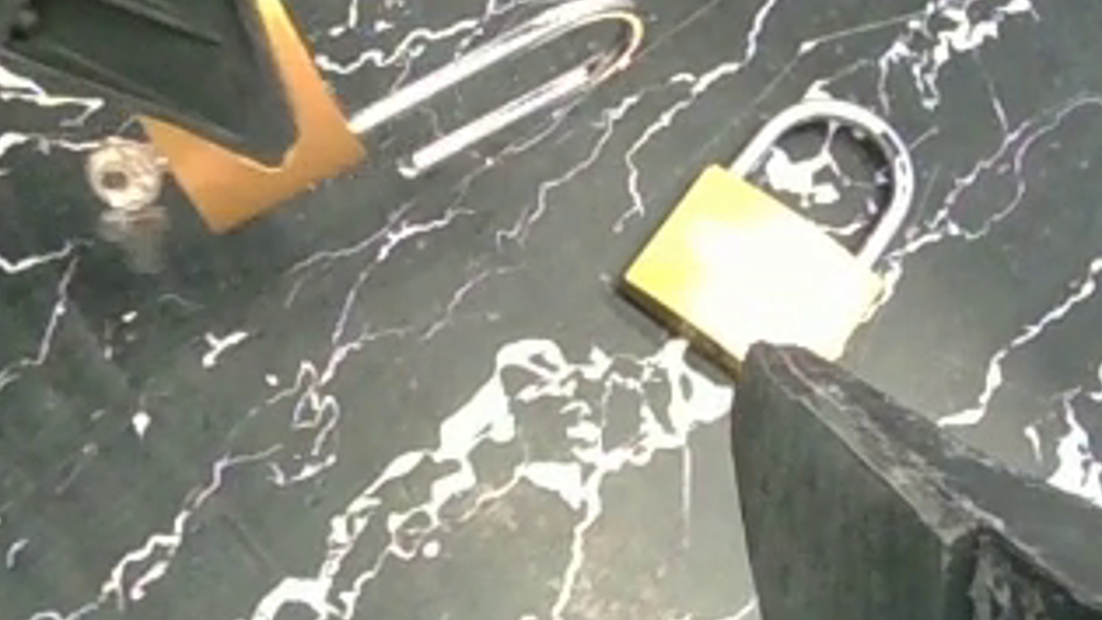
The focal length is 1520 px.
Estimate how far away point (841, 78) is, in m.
0.516
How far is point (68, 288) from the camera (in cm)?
49.2
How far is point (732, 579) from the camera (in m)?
0.459
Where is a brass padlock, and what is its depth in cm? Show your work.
Position in the image: (743, 274)
Endpoints: (708, 172), (876, 298)
Span in pixels = √((876 − 708)² + (298 − 172)²) = 210 px
Actual span ≈ 6.5 cm
Depth = focal length × actual span ÷ span in pixels = 1520 × 6.5 ÷ 210 = 47.0 cm
